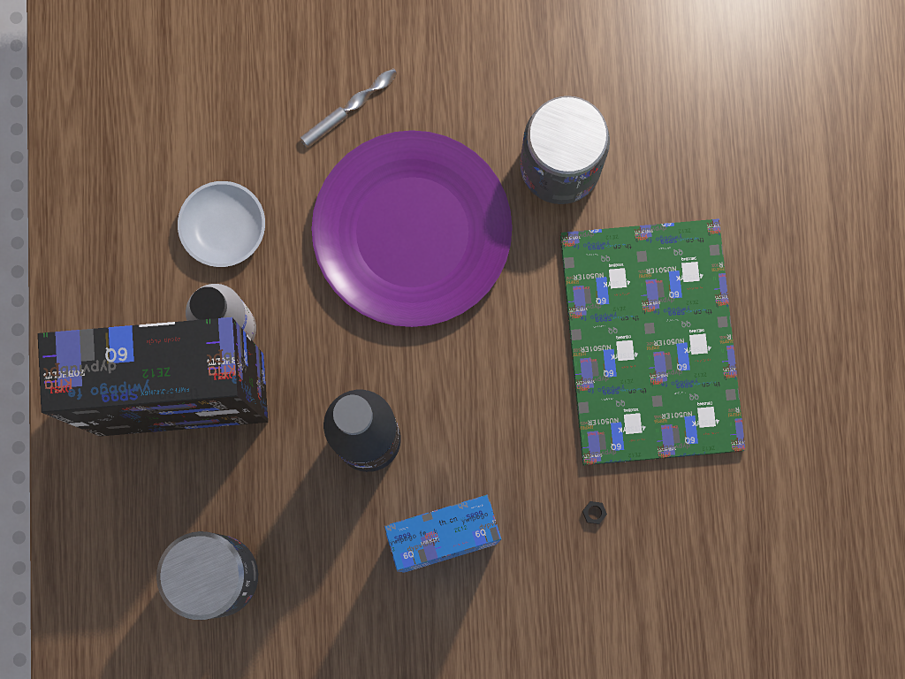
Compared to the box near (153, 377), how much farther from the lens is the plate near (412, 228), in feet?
0.8 feet.
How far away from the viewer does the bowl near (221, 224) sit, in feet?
5.1 feet.
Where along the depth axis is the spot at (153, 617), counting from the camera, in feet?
4.9 feet.
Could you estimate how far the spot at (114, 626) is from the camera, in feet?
4.9 feet.
